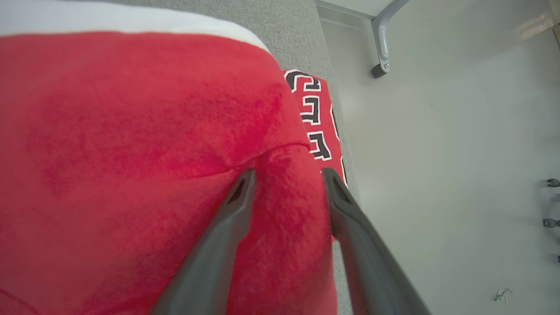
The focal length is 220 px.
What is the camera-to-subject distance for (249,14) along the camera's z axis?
21.5 centimetres

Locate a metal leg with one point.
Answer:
(382, 40)

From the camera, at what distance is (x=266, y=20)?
220 millimetres

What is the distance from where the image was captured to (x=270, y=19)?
22.2cm
